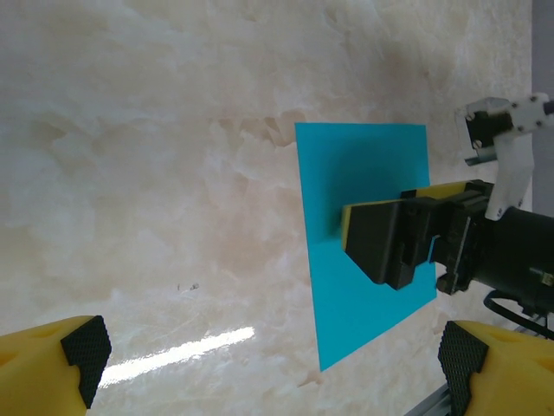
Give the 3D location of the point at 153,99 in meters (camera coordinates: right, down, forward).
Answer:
(-0.065, -0.062, 0.187)

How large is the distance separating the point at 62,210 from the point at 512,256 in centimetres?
25.3

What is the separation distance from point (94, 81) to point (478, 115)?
0.739 ft

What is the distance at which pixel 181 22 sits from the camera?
0.646ft

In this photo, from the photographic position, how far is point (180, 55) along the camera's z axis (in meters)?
0.197

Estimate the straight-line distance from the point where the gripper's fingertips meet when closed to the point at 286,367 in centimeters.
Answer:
17.5

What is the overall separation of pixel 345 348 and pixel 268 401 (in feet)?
0.278

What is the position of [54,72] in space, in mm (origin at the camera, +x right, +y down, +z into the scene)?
(-102, -65, 158)

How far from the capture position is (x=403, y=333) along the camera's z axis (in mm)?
346

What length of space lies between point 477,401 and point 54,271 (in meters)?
0.171

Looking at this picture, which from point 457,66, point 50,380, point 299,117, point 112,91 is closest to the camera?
point 50,380

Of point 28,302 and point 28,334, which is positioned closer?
point 28,334

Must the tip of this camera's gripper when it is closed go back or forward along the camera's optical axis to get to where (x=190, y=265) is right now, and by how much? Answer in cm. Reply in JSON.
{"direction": "forward", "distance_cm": 10.8}

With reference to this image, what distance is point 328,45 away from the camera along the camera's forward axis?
0.274 m

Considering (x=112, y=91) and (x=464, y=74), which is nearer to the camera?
(x=112, y=91)

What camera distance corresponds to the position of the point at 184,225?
0.199 meters

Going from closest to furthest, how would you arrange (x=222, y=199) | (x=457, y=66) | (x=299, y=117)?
(x=222, y=199) → (x=299, y=117) → (x=457, y=66)

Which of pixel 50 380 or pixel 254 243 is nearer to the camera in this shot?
pixel 50 380

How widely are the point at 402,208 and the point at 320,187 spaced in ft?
0.229

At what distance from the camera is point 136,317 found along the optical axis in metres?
0.182

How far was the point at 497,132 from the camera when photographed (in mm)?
208

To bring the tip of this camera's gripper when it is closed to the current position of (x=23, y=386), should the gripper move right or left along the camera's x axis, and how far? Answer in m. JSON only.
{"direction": "left", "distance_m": 0.048}

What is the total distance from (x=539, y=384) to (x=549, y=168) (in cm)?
77.1

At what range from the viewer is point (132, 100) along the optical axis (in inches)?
7.10

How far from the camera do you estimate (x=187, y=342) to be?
0.201 m

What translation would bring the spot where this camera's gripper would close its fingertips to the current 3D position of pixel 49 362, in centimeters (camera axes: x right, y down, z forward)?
(-4.8, -0.2, -2.2)

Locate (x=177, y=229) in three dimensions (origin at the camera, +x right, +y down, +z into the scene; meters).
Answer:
(-0.054, 0.011, 0.196)
